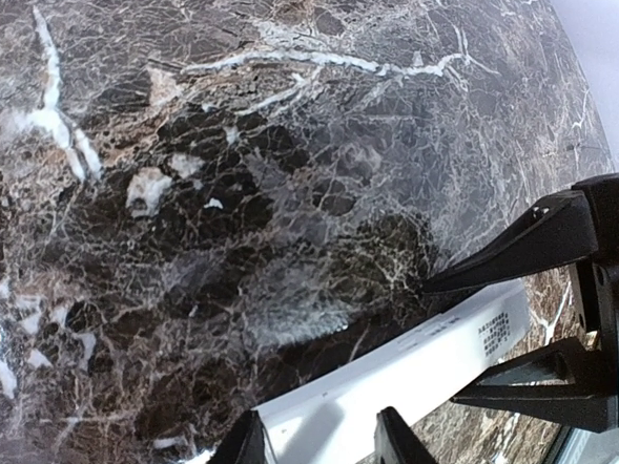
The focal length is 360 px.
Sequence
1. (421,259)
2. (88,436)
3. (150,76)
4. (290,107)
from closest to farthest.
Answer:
1. (88,436)
2. (150,76)
3. (290,107)
4. (421,259)

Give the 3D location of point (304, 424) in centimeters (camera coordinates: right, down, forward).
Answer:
(-0.2, 5.5, 9.3)

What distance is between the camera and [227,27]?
12.3 cm

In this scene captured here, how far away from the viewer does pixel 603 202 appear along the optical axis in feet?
0.341

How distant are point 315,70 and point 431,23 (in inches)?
4.33

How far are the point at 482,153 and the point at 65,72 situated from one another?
21.6 centimetres

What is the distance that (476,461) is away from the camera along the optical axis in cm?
17.9

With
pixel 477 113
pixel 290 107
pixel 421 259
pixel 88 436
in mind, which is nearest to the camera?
pixel 88 436

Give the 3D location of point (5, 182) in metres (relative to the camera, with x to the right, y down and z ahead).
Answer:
(-0.091, -0.015, 0.081)

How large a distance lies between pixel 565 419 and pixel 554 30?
1.588 feet

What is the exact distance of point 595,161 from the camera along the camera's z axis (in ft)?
1.187

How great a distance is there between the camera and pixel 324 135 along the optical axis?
5.54 inches

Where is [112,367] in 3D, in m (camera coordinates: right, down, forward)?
(-0.060, 0.041, 0.093)

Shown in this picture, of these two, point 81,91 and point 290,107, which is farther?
point 290,107

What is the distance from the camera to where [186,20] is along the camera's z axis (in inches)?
4.50

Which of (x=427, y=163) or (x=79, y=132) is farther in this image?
(x=427, y=163)

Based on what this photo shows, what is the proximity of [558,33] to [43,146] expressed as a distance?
1.880 ft

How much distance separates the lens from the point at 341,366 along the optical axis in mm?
128

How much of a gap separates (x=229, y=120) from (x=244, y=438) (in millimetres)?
100

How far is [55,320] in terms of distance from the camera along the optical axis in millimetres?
86

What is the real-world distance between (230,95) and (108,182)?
53mm

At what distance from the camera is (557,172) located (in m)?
0.270
